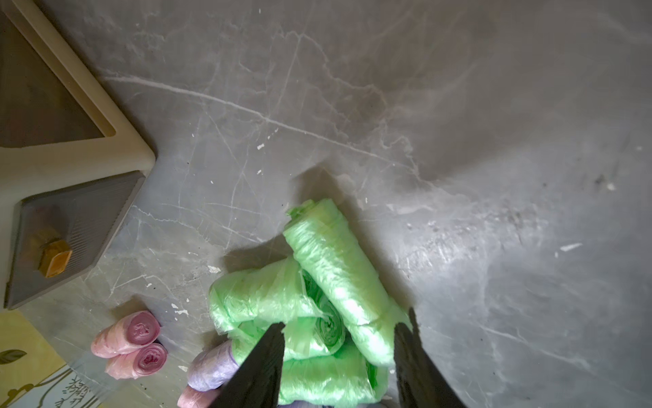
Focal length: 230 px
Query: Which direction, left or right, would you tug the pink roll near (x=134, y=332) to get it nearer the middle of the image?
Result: right
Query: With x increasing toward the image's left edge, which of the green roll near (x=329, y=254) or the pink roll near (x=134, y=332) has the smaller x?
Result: the green roll
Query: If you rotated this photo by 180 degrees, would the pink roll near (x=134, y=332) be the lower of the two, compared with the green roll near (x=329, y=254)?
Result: no
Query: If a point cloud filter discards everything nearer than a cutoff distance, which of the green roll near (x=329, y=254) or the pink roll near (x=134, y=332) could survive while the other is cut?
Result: the pink roll
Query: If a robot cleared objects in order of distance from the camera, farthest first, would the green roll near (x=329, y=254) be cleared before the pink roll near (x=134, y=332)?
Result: no
